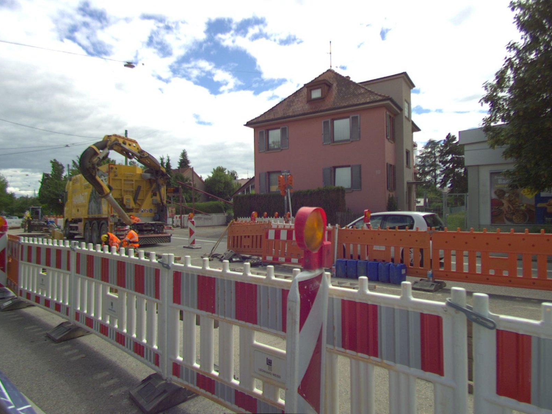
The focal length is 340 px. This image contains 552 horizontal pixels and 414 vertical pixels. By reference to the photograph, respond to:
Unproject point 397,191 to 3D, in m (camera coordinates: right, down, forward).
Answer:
(7.61, -0.96, 21.70)

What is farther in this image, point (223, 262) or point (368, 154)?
point (368, 154)

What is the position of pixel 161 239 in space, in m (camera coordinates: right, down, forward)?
(-5.13, 1.44, 15.36)

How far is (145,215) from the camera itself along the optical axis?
15843 mm

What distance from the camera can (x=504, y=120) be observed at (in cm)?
1274

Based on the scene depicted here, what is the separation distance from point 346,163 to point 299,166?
10.4 ft

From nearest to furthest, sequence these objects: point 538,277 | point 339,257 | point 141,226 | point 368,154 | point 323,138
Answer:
point 538,277
point 339,257
point 141,226
point 368,154
point 323,138

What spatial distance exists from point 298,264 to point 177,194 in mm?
22006

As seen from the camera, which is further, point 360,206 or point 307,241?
point 360,206

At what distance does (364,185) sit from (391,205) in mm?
1926

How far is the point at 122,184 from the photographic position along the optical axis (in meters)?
15.5

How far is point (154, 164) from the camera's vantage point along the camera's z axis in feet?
48.7

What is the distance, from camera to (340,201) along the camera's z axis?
17340 mm

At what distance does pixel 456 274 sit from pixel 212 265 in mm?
6653

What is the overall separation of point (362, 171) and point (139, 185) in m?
12.3

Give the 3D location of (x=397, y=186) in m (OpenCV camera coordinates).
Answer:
(7.58, -1.23, 21.65)

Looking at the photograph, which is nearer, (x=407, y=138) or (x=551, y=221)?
(x=551, y=221)

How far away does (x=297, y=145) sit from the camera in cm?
2242

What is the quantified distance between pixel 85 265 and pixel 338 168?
14.5 metres

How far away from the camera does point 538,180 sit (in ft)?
39.3

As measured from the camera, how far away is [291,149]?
74.4 ft

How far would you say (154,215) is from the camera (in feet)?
52.8

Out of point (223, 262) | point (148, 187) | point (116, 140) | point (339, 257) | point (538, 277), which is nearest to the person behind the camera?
point (538, 277)
